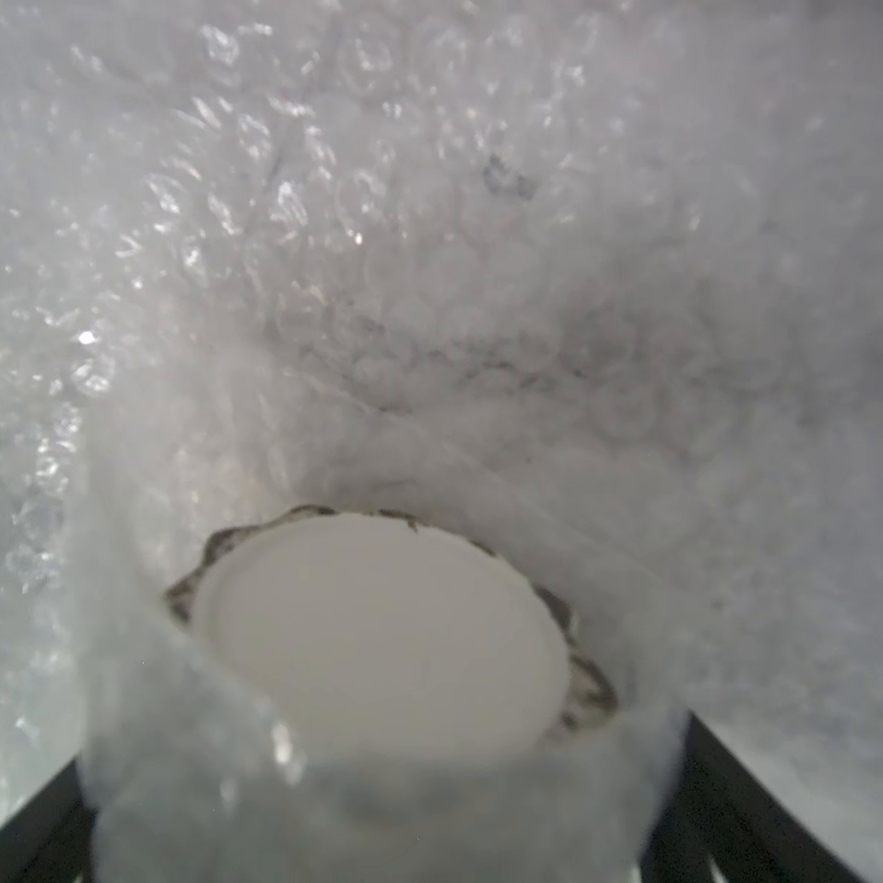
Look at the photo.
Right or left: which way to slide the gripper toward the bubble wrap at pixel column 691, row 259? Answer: My answer: right.
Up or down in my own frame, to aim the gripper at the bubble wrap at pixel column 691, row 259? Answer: Shift up.
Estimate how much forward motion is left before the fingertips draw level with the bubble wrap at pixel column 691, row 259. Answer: About 0.022 meters.
